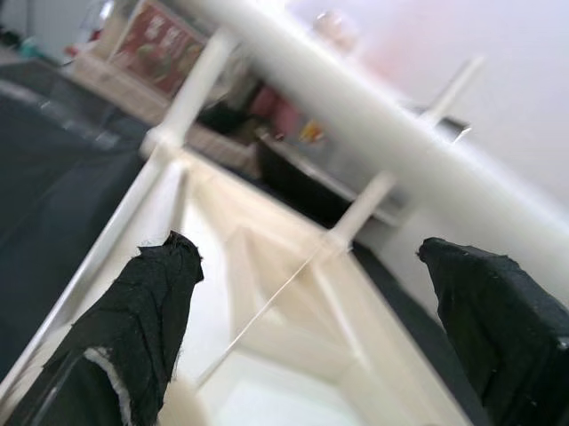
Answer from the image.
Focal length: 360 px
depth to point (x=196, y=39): 907 millimetres.
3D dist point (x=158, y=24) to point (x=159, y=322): 973 millimetres.
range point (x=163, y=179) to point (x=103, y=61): 640 millimetres.
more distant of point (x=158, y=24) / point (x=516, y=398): Point (x=158, y=24).
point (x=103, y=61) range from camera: 862 millimetres.
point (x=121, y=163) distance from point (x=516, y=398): 444 millimetres.
